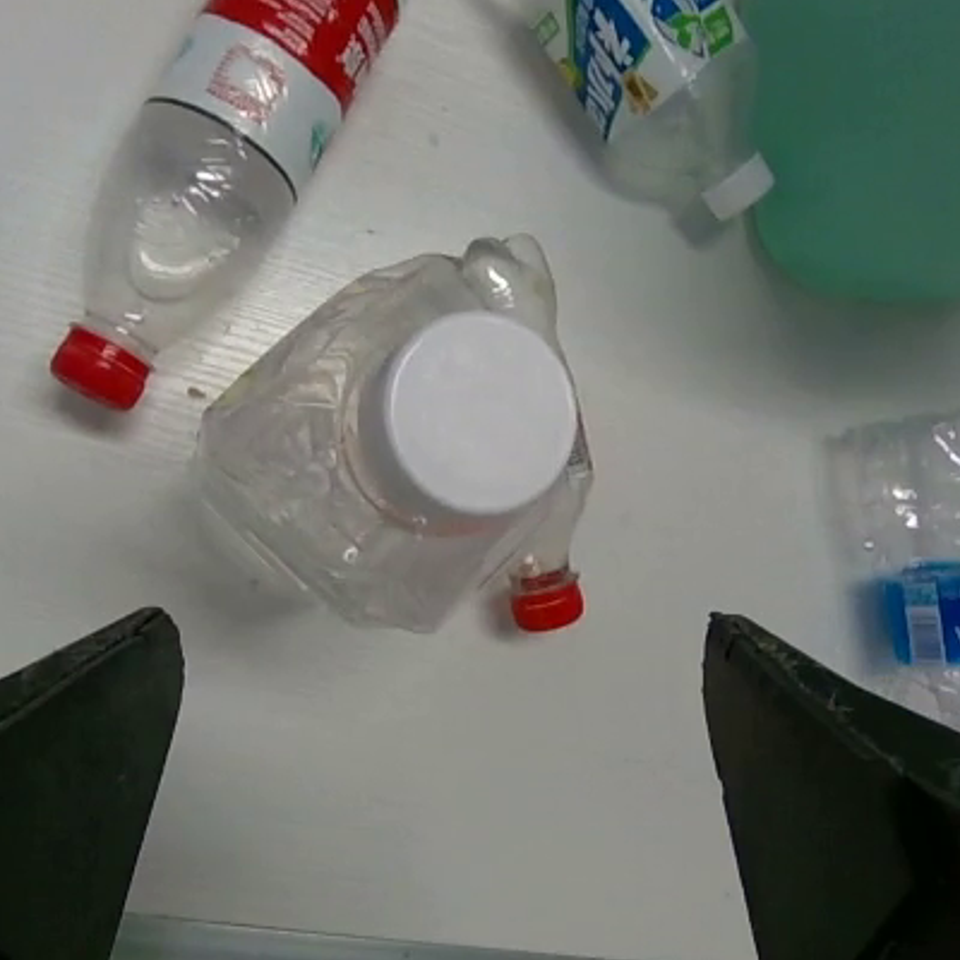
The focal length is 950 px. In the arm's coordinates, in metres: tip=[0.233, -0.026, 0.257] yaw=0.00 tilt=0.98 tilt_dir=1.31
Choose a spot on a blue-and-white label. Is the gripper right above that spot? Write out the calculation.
Blue-and-white label: pixel (637, 20)
Spot straight below the gripper: (241, 593)
Error right in the image ≈ 0.143 m
Error up in the image ≈ 0.230 m
Image right, in the arm's axes = (cos(yaw), sin(yaw)) = (cos(0.00), sin(0.00)) = (1.000, 0.000)
Image up, in the arm's axes = (-sin(yaw), cos(yaw)) = (0.000, 1.000)
Move = error right · image right + error up · image up = 0.143 · (1.000, 0.000) + 0.230 · (0.000, 1.000) = (0.143, 0.230) m
Goal = tip + move = (0.233, -0.026) + (0.143, 0.230) = (0.376, 0.204) m
Length of the move = √(0.143² + 0.230²) = 0.271 m
Lined up (within 0.02 m)? 0.271 ≥ 0.02, so no
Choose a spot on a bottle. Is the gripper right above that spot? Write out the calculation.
Bottle: pixel (214, 164)
Spot straight below the gripper: (241, 593)
Error right in the image ≈ -0.018 m
Error up in the image ≈ 0.153 m
Image right, in the arm's axes = (cos(yaw), sin(yaw)) = (cos(0.00), sin(0.00)) = (1.000, 0.000)
Image up, in the arm's axes = (-sin(yaw), cos(yaw)) = (0.000, 1.000)
Move = error right · image right + error up · image up = -0.018 · (1.000, 0.000) + 0.153 · (0.000, 1.000) = (-0.018, 0.153) m
Goal = tip + move = (0.233, -0.026) + (-0.018, 0.153) = (0.215, 0.127) m
Length of the move = √((-0.018)² + 0.153²) = 0.154 m
Lined up (within 0.02 m)? 0.154 ≥ 0.02, so no
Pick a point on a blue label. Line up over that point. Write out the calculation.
Blue label: pixel (951, 615)
Spot straight below the gripper: (241, 593)
Error right in the image ≈ 0.319 m
Error up in the image ≈ -0.011 m
Image right, in the arm's axes = (cos(yaw), sin(yaw)) = (cos(0.00), sin(0.00)) = (1.000, 0.000)
Image up, in the arm's axes = (-sin(yaw), cos(yaw)) = (0.000, 1.000)
Move = error right · image right + error up · image up = 0.319 · (1.000, 0.000) + (-0.011) · (0.000, 1.000) = (0.319, -0.011) m
Goal = tip + move = (0.233, -0.026) + (0.319, -0.011) = (0.552, -0.037) m
Length of the move = √(0.319² + (-0.011)²) = 0.319 m
Lined up before the move (within 0.02 m)? 0.319 ≥ 0.02, so no
